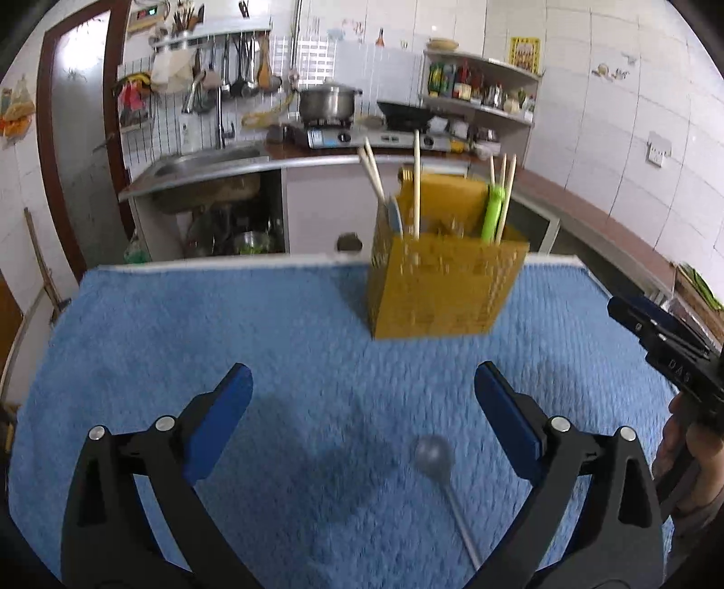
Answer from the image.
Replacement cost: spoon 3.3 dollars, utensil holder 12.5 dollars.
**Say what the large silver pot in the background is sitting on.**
the stove

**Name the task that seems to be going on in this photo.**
putting utensils into a holder

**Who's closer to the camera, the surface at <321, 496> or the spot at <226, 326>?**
the surface at <321, 496>

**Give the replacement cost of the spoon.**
3.3 dollars

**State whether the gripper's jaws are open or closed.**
open

